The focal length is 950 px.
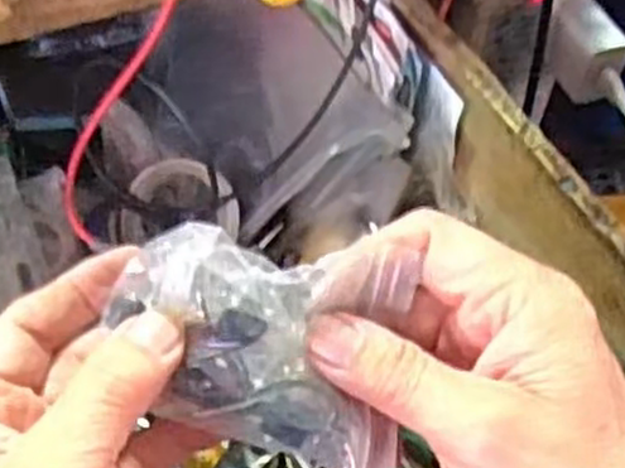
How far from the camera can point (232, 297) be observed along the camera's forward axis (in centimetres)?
28.2

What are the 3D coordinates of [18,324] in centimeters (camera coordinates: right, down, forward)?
(-9.2, 2.9, 29.1)

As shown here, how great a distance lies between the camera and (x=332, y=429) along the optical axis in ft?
0.97

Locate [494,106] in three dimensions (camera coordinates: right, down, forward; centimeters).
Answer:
(8.4, -5.9, 45.6)

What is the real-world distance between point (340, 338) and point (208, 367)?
4.3 centimetres

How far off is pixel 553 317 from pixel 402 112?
21.6cm

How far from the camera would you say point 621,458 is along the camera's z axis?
274 millimetres

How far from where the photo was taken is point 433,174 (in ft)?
1.60

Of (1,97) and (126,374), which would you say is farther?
(1,97)

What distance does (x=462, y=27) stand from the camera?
562mm

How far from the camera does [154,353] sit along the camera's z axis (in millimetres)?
272

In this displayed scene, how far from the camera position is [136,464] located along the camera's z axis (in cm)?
30.8

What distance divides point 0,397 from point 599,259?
26.6 cm

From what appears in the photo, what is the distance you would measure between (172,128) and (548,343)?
264 mm

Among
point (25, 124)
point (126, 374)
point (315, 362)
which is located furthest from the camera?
point (25, 124)

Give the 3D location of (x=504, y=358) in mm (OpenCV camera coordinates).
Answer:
(57, 38, 290)

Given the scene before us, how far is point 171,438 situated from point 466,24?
34.3 centimetres

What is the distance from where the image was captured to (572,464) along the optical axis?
26.7 cm

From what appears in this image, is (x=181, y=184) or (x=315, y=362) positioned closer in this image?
(x=315, y=362)

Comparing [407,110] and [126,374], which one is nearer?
[126,374]

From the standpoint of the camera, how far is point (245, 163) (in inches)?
18.90

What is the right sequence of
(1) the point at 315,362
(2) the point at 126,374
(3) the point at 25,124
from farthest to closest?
(3) the point at 25,124 > (1) the point at 315,362 > (2) the point at 126,374
